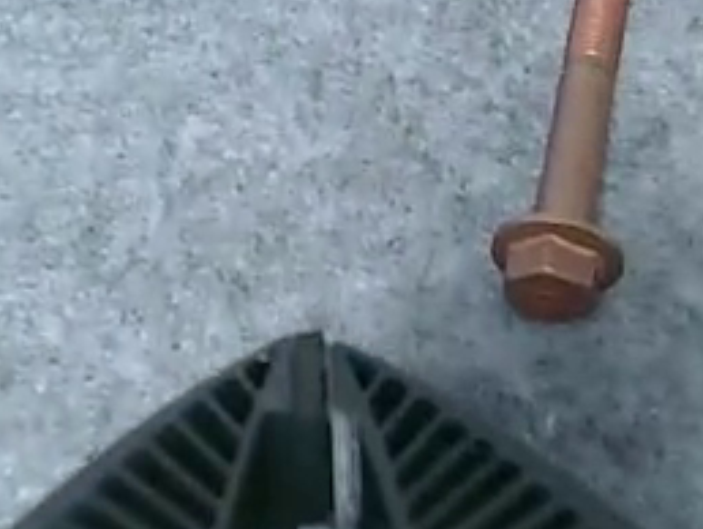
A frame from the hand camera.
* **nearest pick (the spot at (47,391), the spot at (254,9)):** spot at (47,391)
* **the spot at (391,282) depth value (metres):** 0.20
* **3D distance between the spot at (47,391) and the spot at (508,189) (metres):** 0.08
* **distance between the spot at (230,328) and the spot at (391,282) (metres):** 0.03
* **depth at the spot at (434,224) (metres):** 0.21
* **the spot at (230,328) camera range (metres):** 0.20
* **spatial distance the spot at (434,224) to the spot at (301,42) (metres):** 0.04
